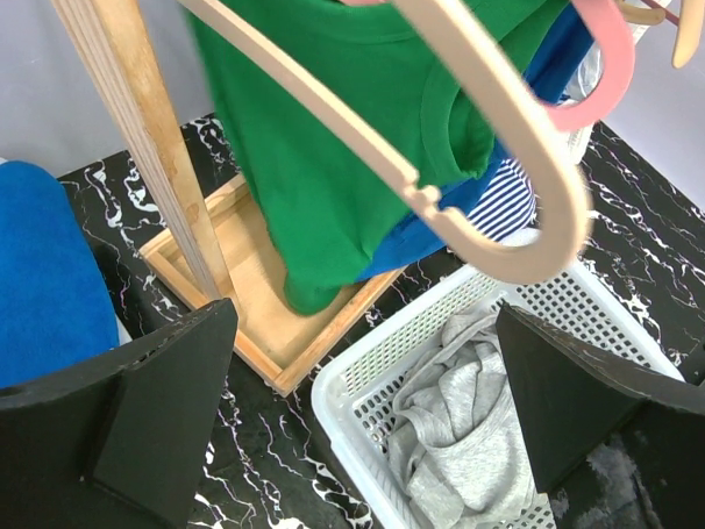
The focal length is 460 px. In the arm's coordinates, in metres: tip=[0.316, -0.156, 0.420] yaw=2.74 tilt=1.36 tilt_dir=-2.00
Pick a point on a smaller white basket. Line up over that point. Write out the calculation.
Smaller white basket: pixel (355, 388)
Going straight down, the gripper lands at: (316, 441)
Offset right in the picture ≈ 0.039 m
Offset up in the picture ≈ 0.054 m
Picture right, in the arm's axes = (cos(yaw), sin(yaw)) = (cos(2.74), sin(2.74)) = (-0.920, 0.391)
Picture up, in the arm's axes = (-sin(yaw), cos(yaw)) = (-0.391, -0.920)
Move = offset right × picture right + offset up × picture up = 0.039 × (-0.920, 0.391) + 0.054 × (-0.391, -0.920) = (-0.057, -0.034) m
New position = tip + move = (0.316, -0.156) + (-0.057, -0.034) = (0.259, -0.190) m
Length of the move = √((-0.057)² + (-0.034)²) = 0.066 m
Lined up already (within 0.02 m)? 0.066 ≥ 0.02, so no
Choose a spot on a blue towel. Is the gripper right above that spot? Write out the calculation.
Blue towel: pixel (58, 319)
Going straight down, the gripper lands at: (316, 441)
Offset right in the picture ≈ -0.238 m
Offset up in the picture ≈ 0.080 m
Picture right, in the arm's axes = (cos(yaw), sin(yaw)) = (cos(2.74), sin(2.74)) = (-0.920, 0.391)
Picture up, in the arm's axes = (-sin(yaw), cos(yaw)) = (-0.391, -0.920)
Move = offset right × picture right + offset up × picture up = -0.238 × (-0.920, 0.391) + 0.080 × (-0.391, -0.920) = (0.188, -0.167) m
New position = tip + move = (0.316, -0.156) + (0.188, -0.167) = (0.504, -0.323) m
Length of the move = √(0.188² + (-0.167)²) = 0.251 m
Lined up (within 0.02 m)? 0.251 ≥ 0.02, so no
